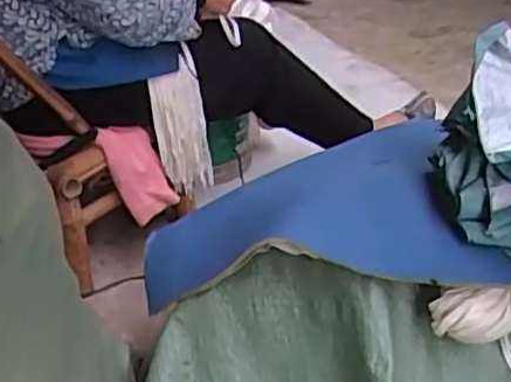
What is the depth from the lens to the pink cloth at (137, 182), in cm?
123.0
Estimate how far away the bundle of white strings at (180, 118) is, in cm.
125.9
